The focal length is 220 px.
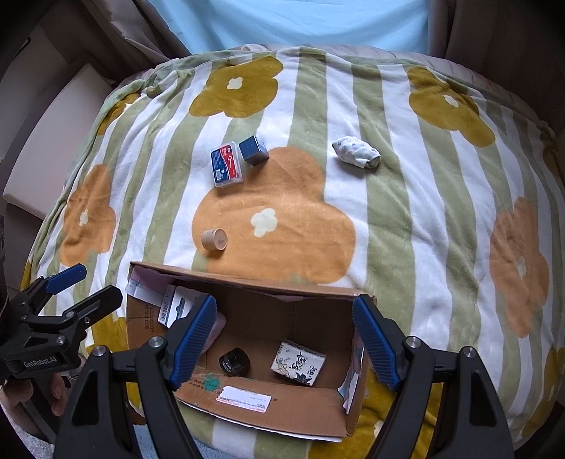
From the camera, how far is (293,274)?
254 millimetres

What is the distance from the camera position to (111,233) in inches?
13.84

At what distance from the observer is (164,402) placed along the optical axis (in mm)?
42

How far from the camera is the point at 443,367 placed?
54 mm

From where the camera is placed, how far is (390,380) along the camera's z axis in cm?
5.9

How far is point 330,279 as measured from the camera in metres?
0.245

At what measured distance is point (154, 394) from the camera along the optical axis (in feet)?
0.144
